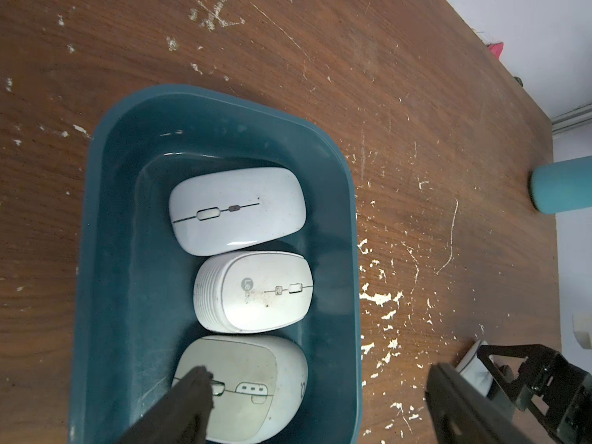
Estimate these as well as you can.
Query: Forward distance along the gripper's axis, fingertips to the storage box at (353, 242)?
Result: 4.5 in.
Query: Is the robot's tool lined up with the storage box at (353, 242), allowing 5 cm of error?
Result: Yes.
